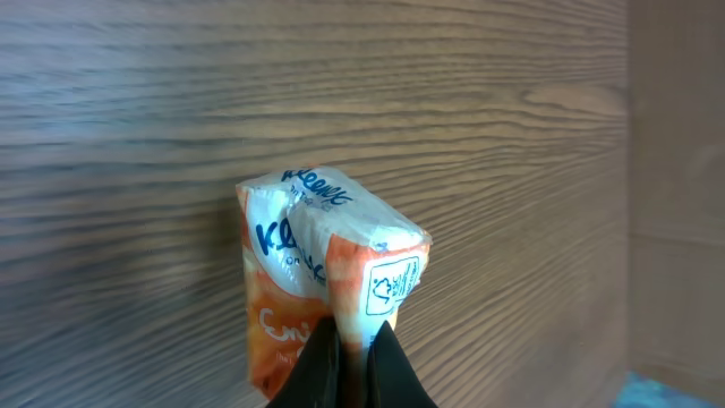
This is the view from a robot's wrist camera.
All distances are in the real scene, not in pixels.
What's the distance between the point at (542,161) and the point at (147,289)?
336 mm
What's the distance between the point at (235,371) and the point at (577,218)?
381 mm
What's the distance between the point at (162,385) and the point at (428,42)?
246 mm
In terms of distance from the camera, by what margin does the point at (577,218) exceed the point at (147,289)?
250 mm
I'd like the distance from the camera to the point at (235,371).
177 mm
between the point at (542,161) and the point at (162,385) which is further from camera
the point at (542,161)
